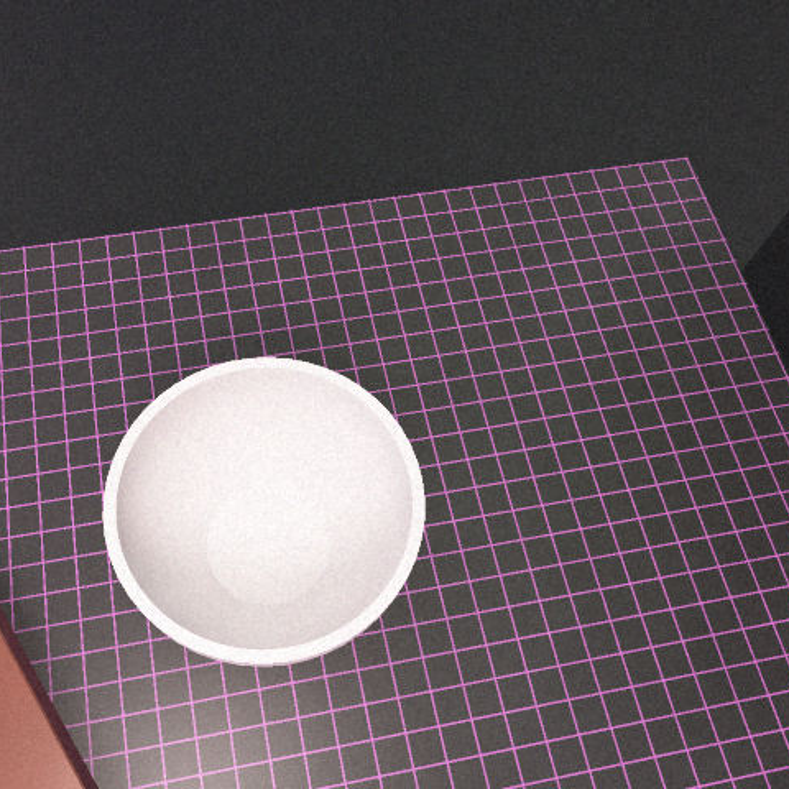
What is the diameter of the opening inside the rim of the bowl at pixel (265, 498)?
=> 115 millimetres
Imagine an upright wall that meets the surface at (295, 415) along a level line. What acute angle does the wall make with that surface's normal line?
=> 64°
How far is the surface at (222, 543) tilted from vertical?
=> 90°
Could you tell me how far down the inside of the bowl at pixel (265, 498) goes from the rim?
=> 59 millimetres
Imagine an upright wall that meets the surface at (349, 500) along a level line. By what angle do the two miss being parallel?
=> 41°
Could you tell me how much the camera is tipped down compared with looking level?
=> 63°
